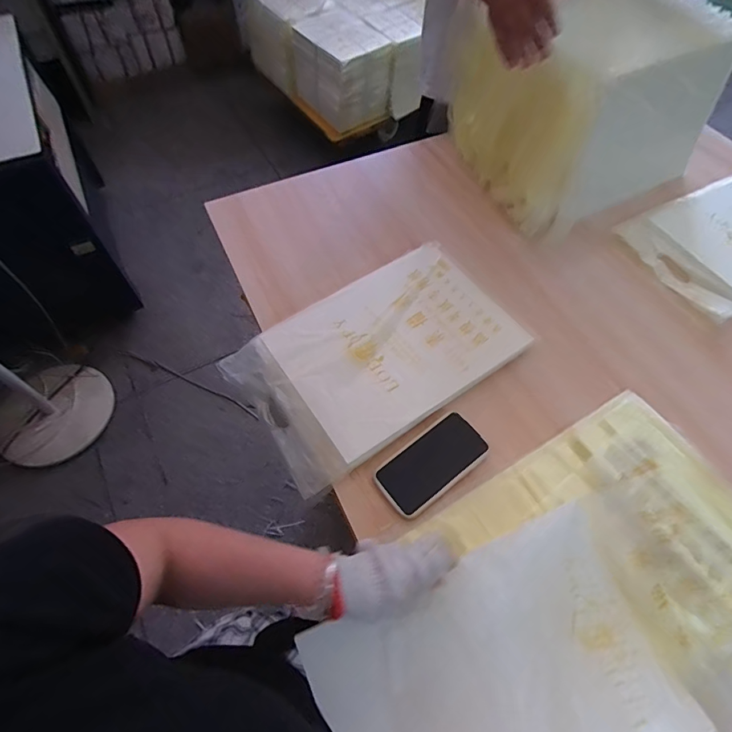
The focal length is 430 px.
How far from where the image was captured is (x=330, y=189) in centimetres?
92.2

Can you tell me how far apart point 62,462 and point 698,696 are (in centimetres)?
167.2

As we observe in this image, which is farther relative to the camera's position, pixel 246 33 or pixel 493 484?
pixel 246 33

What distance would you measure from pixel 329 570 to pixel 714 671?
1.497 ft

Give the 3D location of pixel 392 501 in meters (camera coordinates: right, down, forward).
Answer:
(0.037, 0.188, 0.597)

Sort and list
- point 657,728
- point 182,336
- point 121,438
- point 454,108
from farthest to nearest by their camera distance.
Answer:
point 182,336
point 121,438
point 454,108
point 657,728

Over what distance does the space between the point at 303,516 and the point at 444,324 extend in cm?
84.8

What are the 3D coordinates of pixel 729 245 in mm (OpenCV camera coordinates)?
(684, -226, 811)

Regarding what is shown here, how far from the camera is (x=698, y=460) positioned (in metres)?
0.62

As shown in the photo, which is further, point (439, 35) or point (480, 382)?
point (439, 35)

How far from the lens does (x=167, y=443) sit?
1.48 meters

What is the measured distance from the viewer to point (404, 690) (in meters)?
0.45

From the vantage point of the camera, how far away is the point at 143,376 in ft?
5.10

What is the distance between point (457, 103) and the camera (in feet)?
2.91

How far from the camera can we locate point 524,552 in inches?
19.61

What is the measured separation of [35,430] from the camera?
143.6cm

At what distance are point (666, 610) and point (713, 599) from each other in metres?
0.07

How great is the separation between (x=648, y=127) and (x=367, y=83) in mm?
1303

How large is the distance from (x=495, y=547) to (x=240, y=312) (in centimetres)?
145.8

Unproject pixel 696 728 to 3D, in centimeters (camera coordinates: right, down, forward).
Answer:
(34.0, 37.2, 44.2)

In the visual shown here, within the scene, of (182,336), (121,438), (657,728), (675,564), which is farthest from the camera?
(182,336)

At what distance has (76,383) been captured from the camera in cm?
150.1

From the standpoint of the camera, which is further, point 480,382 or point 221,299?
point 221,299
